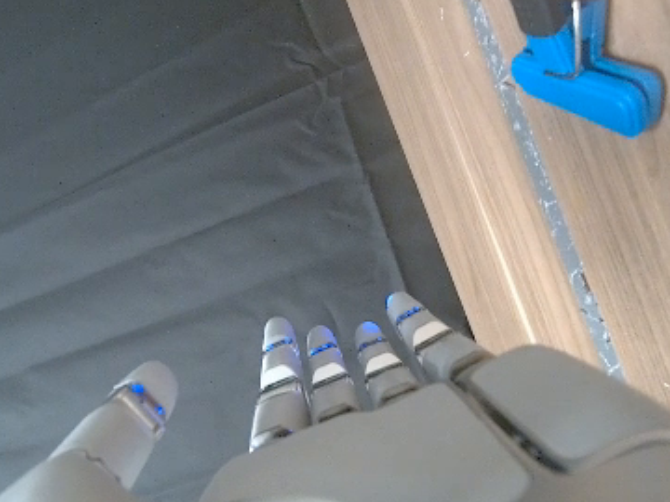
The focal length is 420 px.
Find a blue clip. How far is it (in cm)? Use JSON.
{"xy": [596, 86], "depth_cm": 15.4}
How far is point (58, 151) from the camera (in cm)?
55.8
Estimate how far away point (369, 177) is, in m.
0.511
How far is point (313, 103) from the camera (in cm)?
51.1
